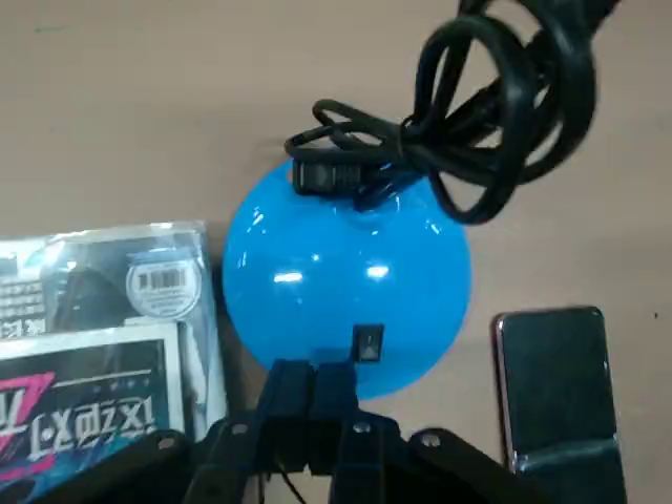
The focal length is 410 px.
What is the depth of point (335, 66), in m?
0.237
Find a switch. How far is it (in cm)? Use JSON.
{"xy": [368, 342], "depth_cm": 19.3}
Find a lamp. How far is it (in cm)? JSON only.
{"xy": [347, 279], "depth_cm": 21.9}
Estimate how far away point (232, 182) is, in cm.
21.9
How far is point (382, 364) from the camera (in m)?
0.220
